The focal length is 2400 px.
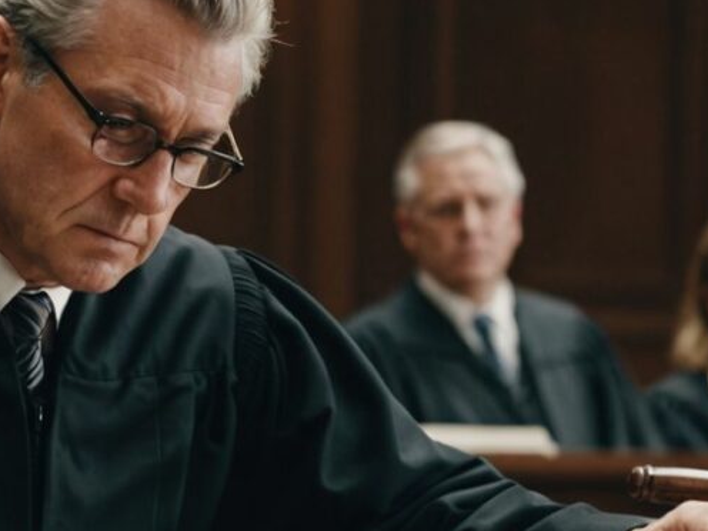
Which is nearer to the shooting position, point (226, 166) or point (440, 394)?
point (226, 166)

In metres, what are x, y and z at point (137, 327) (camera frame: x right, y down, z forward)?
(-0.27, 0.08, 2.96)

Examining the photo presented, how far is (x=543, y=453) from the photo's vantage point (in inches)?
209

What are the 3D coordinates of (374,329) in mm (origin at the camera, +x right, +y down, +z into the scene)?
(58, 179, 6756)

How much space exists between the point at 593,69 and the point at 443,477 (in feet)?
21.2

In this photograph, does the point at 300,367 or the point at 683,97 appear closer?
the point at 300,367

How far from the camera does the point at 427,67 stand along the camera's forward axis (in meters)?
8.97

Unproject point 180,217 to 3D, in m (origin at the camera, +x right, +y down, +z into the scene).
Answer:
(-0.61, -0.17, 8.43)

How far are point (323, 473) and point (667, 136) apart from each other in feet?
21.6

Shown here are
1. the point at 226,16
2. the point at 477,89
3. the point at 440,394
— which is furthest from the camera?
the point at 477,89

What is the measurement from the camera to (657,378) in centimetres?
924

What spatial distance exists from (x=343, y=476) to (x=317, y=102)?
225 inches

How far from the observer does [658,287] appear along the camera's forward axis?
30.5 feet

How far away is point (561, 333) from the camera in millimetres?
6907

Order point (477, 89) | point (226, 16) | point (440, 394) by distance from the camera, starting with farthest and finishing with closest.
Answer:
point (477, 89) → point (440, 394) → point (226, 16)

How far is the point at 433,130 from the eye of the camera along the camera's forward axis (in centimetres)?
688

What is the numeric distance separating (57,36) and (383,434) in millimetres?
636

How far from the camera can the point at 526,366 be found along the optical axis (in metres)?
6.83

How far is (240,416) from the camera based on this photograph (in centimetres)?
301

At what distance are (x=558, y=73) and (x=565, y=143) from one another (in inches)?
10.6

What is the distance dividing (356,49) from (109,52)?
5.98 meters

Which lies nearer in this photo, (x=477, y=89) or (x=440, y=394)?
(x=440, y=394)

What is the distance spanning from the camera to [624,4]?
9.26m
